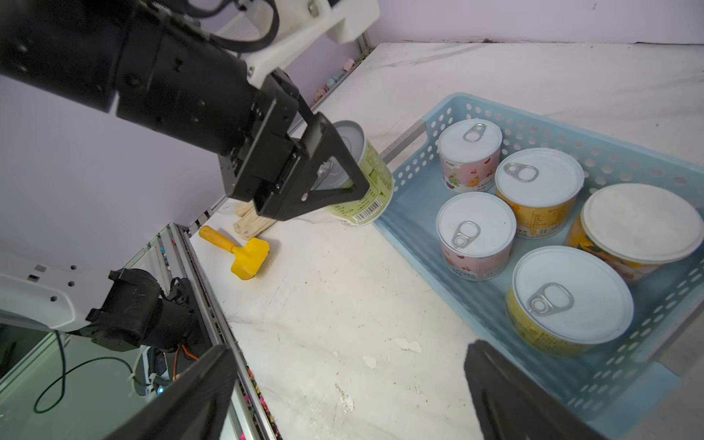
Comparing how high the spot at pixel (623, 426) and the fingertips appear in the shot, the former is lower.
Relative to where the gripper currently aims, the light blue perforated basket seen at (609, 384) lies 7.1in right and 3.4in down.
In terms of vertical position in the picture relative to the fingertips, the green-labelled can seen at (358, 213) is further up.
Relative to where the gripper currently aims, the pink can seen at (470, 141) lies 6.1in right and 1.0in up.
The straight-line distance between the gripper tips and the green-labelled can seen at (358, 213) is 5.6in.
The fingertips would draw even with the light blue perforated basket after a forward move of 1.7in.
